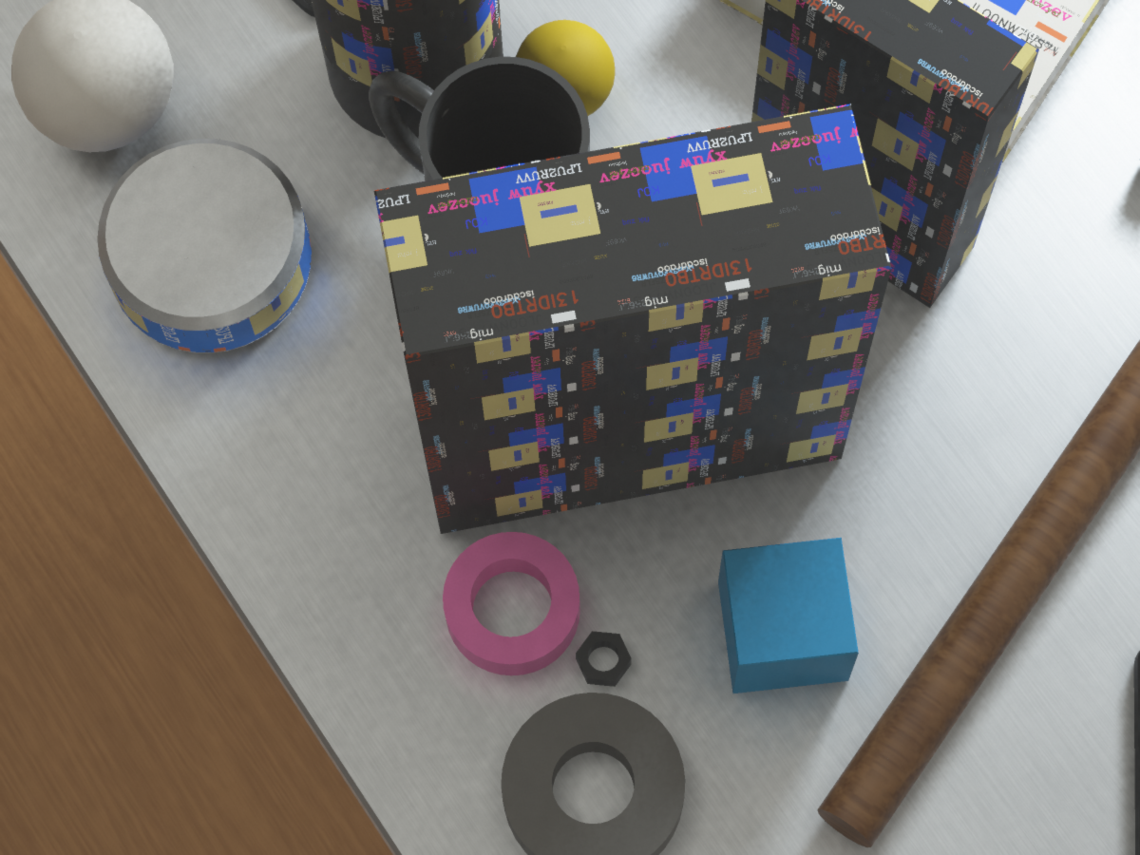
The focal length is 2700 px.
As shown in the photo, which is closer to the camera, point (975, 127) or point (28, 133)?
point (975, 127)

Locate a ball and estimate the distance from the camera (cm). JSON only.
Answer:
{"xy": [92, 73], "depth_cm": 109.6}

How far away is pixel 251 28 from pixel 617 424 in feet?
0.931

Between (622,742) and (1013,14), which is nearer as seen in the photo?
(622,742)

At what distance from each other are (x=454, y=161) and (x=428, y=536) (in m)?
0.153

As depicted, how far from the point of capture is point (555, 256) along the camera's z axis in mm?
911

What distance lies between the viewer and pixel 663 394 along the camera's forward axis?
986 millimetres

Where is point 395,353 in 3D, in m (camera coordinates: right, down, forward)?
(-0.072, -0.031, 1.122)

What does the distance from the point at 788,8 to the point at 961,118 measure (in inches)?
2.95

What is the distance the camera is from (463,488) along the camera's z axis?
1045mm

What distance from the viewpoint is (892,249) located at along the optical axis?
109.8 cm

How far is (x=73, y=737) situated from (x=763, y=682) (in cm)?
90.0

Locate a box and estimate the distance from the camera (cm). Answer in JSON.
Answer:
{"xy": [907, 112], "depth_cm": 98.7}

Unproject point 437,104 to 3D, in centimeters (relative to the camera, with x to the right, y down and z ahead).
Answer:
(-5.1, -12.5, 104.2)

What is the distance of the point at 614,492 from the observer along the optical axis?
1087 millimetres

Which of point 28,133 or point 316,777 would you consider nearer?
point 28,133

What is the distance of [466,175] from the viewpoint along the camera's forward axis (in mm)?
921

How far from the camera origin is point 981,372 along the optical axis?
1.115 meters

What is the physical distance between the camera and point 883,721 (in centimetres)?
104.8
